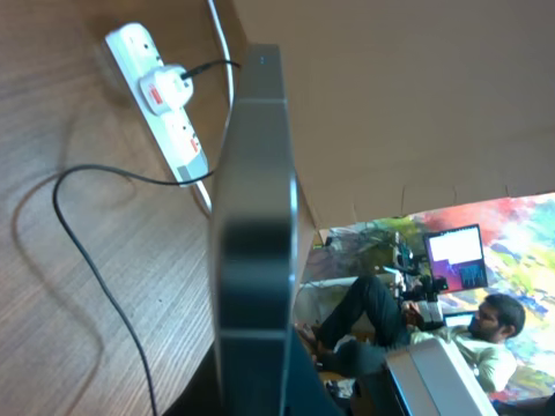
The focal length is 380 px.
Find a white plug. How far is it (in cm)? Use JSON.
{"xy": [167, 90], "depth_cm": 42.9}
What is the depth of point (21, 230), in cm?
31.0
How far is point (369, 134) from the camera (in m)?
0.824
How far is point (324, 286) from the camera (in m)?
2.318
